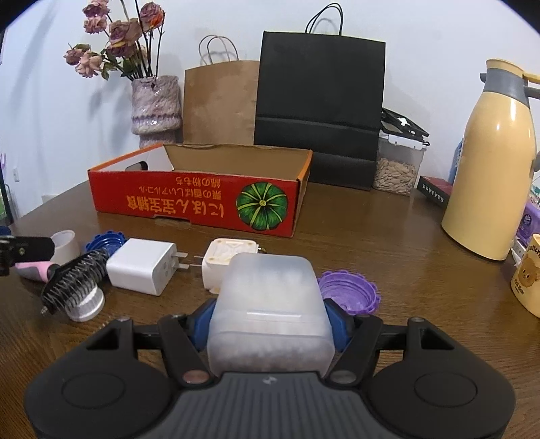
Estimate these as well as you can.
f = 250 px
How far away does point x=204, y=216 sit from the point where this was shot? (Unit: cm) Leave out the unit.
30

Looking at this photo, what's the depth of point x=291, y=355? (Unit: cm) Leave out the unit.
10

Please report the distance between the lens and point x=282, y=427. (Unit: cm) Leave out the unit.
4

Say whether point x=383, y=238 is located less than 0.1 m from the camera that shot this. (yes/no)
No.

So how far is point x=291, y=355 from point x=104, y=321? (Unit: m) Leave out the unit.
0.16

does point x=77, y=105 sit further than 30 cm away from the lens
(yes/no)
Yes.

